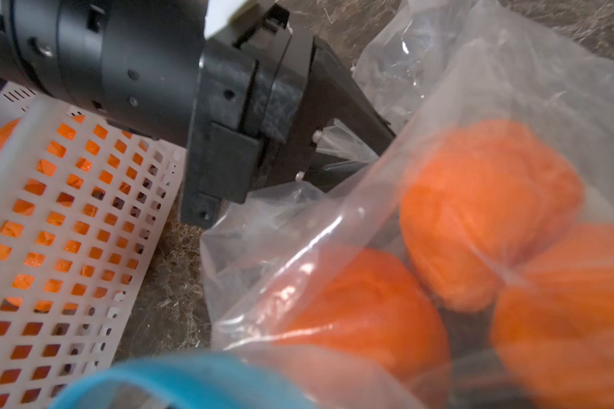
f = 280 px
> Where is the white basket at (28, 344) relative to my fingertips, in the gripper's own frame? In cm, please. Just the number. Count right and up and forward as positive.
[-16.7, -2.9, 3.9]
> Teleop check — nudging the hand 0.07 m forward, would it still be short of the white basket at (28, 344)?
No.
